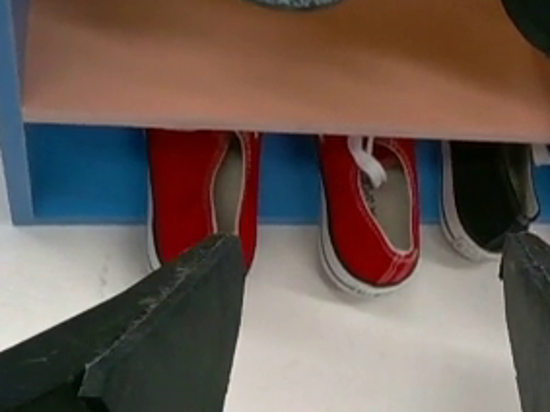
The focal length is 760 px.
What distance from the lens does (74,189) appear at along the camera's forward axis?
504 millimetres

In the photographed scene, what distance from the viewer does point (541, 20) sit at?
270 millimetres

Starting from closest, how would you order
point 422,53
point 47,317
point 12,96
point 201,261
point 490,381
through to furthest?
point 201,261
point 12,96
point 422,53
point 47,317
point 490,381

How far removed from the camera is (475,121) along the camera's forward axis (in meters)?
0.434

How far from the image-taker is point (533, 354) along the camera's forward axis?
0.116 metres

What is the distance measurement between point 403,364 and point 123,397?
440 millimetres

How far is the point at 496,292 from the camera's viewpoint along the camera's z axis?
55.0 centimetres

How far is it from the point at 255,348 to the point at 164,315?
0.398 meters

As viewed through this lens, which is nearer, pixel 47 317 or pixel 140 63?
pixel 140 63

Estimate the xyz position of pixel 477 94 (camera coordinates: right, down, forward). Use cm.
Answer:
(12.1, -6.7, 44.3)

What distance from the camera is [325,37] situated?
43.4 centimetres

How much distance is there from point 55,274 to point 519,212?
0.969 feet

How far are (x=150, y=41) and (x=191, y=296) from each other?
1.017 feet

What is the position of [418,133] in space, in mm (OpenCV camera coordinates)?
(82, -42, 427)

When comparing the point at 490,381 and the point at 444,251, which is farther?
the point at 444,251

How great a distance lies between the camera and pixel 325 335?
0.511 metres

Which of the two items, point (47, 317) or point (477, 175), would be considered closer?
point (47, 317)

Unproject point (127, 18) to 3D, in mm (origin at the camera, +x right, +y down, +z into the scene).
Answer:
(-76, -99, 411)

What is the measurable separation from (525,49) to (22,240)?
336mm

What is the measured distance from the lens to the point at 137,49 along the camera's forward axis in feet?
1.327

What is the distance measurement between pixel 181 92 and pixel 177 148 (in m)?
0.089

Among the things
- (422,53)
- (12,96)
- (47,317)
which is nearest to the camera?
(12,96)

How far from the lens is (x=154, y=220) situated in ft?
1.574
